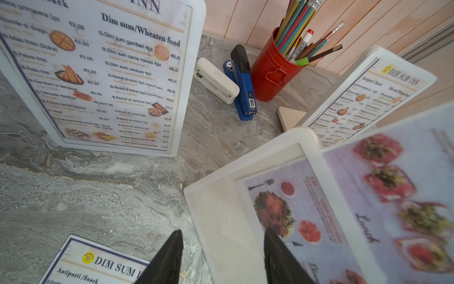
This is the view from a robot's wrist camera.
Q1. Is the gripper horizontally offset to the right of the blue stapler? Reply YES or NO.
A1. NO

Q2. Should a helper move the red pen pot near (273, 71) left or right, as seen here, to put it in line with the gripper?
A2. left

Q3. If the gripper has to get closer to the blue stapler, which way should it move vertically in the image, down or up?
A3. up

